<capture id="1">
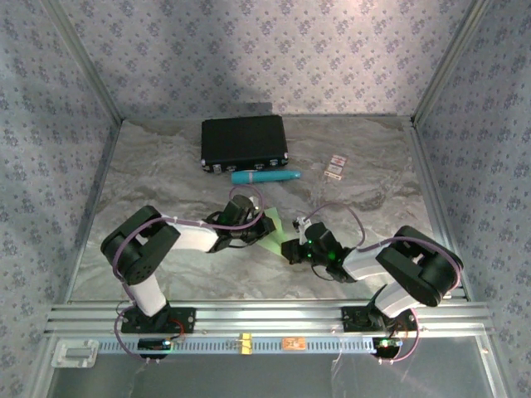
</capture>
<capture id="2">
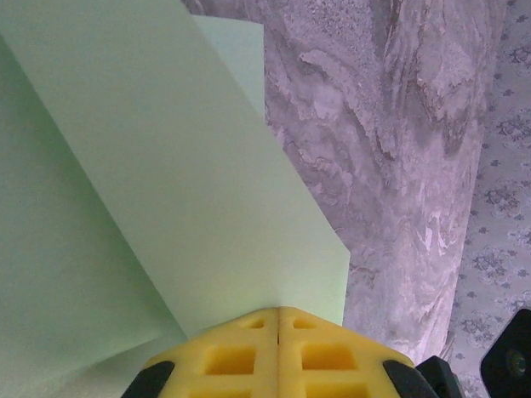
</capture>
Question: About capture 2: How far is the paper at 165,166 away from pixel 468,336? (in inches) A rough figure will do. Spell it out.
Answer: Twenty-seven inches.

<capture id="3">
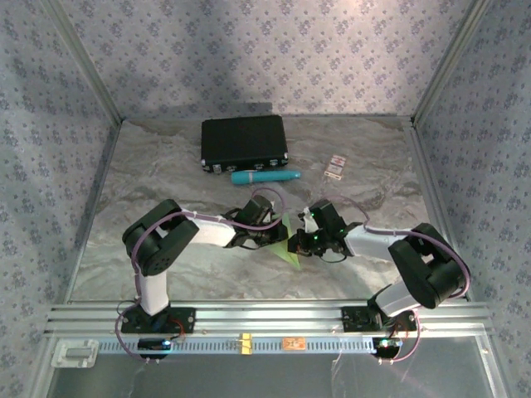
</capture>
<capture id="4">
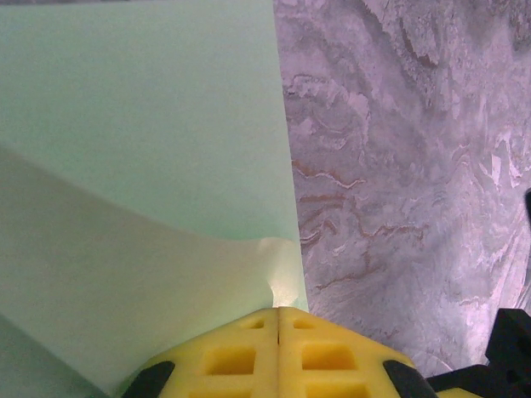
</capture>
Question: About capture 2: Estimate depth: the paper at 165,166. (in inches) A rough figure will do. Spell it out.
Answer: Three inches.

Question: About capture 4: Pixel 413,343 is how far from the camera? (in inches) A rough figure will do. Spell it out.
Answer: Seven inches.

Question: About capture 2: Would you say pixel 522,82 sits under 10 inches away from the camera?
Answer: No.

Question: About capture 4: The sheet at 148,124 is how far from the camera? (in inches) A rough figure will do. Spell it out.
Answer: Two inches.

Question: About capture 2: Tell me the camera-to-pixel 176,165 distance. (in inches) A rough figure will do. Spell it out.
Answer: Three inches.

